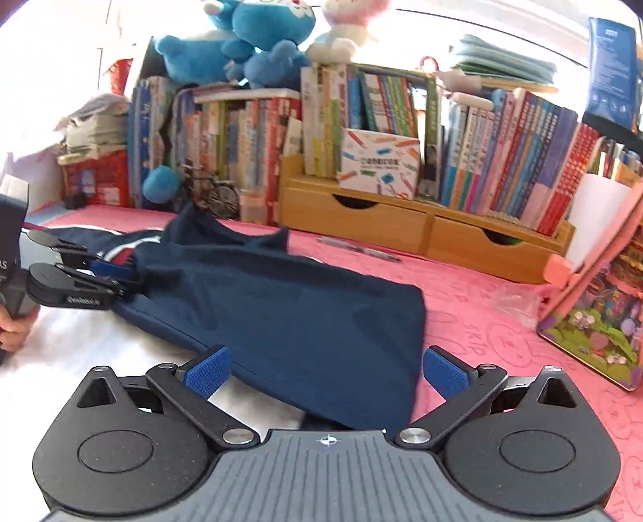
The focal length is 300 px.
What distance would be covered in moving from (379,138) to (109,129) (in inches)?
21.81

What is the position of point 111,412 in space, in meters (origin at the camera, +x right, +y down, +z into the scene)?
(-0.053, 0.033, 0.054)

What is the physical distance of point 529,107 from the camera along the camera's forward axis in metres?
0.34

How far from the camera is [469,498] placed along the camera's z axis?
37 millimetres

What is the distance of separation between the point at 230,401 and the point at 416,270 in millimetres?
318

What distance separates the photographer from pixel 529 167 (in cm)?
38.0

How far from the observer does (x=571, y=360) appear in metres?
0.27

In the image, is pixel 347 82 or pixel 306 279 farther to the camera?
pixel 347 82

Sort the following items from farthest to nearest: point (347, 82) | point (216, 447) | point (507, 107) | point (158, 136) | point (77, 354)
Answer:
point (158, 136) > point (347, 82) > point (507, 107) > point (77, 354) > point (216, 447)

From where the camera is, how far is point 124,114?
477mm

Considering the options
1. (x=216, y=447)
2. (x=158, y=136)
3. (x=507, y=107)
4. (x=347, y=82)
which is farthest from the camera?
(x=158, y=136)

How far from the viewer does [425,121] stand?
17.05 inches

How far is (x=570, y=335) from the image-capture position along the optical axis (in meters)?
0.28

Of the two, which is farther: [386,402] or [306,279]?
[306,279]

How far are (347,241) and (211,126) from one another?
33.8cm

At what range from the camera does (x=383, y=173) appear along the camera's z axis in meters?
0.42

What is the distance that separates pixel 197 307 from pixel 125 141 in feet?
1.67

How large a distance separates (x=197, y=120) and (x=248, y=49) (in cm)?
16.7

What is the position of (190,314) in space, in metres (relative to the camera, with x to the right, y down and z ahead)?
(-0.128, 0.034, 0.258)

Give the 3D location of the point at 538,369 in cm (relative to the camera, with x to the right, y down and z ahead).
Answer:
(22.8, 10.0, 25.8)

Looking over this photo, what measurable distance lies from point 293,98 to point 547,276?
0.47m

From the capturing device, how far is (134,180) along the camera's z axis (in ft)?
1.72

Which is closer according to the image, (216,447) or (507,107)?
(216,447)
